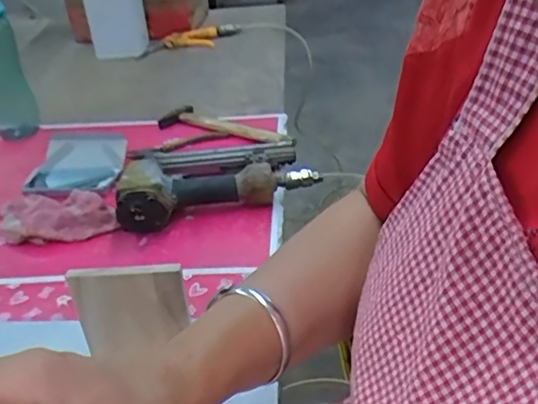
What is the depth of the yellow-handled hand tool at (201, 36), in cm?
134.7
